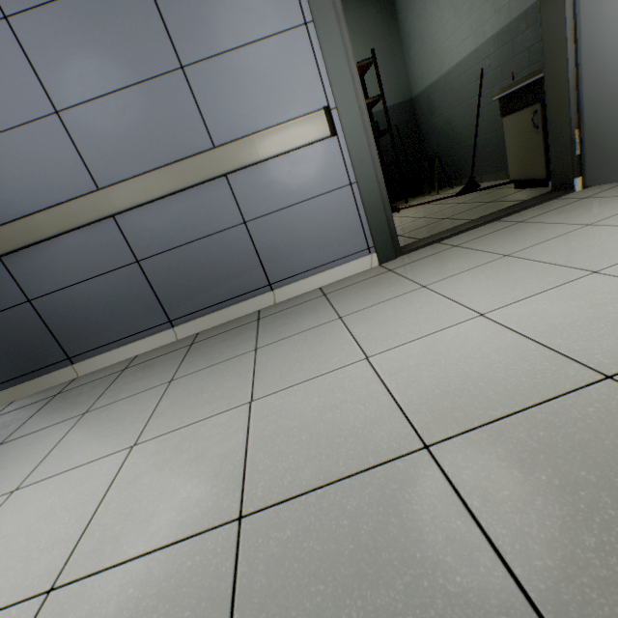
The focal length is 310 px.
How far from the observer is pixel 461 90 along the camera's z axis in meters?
4.32

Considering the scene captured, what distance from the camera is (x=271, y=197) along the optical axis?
2199mm

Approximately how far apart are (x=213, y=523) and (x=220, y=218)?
1887mm

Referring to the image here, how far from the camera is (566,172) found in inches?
97.0

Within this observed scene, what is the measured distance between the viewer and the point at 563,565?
497 mm

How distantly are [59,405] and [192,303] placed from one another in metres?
1.03

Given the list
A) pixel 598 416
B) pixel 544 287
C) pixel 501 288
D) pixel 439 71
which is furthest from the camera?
pixel 439 71

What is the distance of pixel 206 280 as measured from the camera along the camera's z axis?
7.59ft

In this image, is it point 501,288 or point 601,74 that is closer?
point 501,288

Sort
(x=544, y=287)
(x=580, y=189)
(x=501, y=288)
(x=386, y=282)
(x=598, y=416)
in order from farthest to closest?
1. (x=580, y=189)
2. (x=386, y=282)
3. (x=501, y=288)
4. (x=544, y=287)
5. (x=598, y=416)

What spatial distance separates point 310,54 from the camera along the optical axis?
1974 mm

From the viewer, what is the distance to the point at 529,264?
1543mm

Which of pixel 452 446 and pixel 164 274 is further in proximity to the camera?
pixel 164 274

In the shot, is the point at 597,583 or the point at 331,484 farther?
the point at 331,484

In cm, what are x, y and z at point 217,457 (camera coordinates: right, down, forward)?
(-30, 48, 101)

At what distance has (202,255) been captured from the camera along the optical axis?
2258 millimetres

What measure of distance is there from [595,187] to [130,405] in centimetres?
352

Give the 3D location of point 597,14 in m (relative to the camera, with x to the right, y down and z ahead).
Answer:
(1.81, -1.85, 1.94)

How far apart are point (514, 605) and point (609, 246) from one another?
1.62 meters

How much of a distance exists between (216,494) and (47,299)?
7.16 ft

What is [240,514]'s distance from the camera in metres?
0.78

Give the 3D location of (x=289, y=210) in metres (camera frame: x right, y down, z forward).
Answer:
(-0.14, -0.71, 2.24)

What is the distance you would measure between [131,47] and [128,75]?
0.15m
